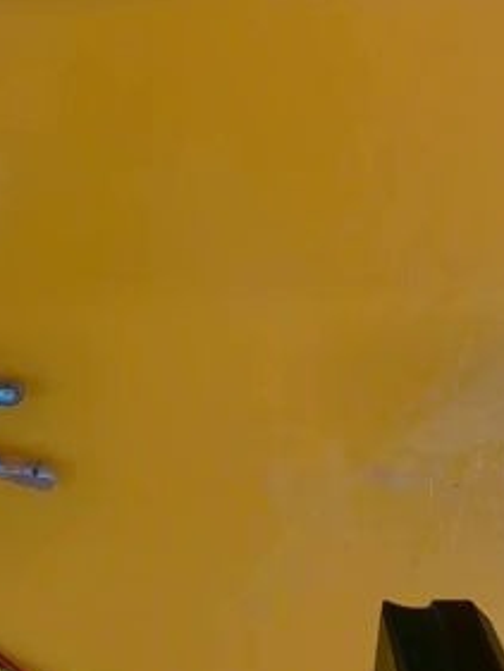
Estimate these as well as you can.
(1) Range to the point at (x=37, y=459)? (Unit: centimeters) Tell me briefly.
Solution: Depth: 22.4 cm.
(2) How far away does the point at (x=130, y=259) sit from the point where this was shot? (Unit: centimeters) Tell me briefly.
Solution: 19.8 cm, roughly.
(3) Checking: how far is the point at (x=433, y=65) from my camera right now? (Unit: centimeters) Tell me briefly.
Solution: It's 17.9 cm away.
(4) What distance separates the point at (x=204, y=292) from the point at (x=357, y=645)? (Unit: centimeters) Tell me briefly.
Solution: That's roughly 10.6 cm.
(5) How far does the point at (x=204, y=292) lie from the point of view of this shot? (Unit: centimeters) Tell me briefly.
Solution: It's about 20.3 cm away.
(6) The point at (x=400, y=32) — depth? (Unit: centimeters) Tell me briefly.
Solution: 17.6 cm or so.
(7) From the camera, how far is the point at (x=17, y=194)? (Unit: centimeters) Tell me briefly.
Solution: 19.0 cm from the camera.
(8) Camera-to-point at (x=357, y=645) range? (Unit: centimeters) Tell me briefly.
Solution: It's about 25.4 cm away.
